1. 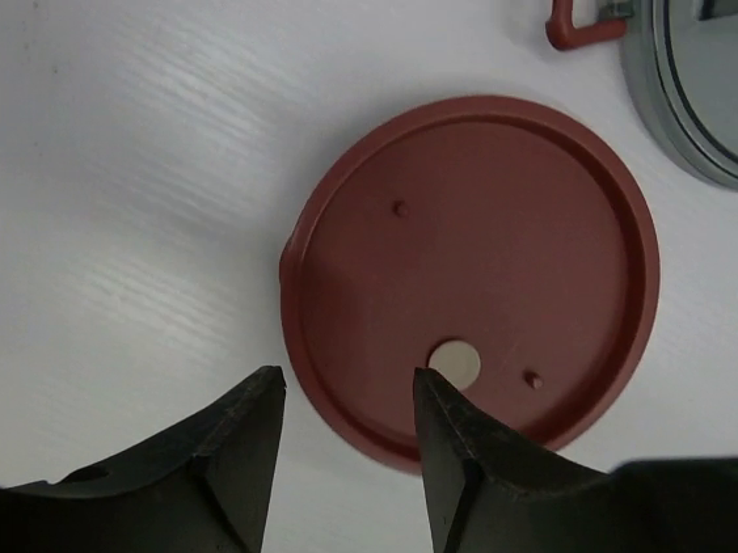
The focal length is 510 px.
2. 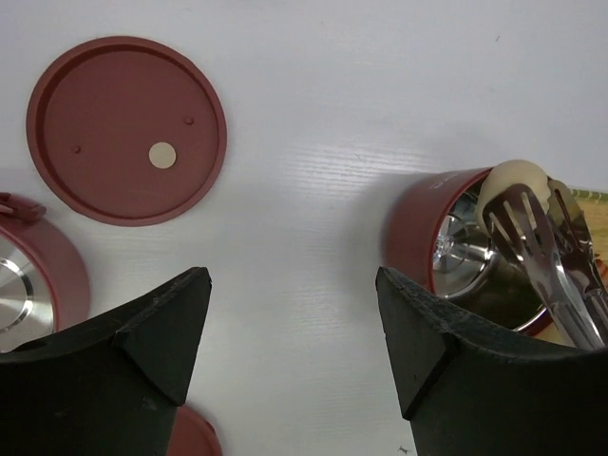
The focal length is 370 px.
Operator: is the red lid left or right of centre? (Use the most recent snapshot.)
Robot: Left
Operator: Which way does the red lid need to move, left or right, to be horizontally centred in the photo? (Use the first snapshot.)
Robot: Left
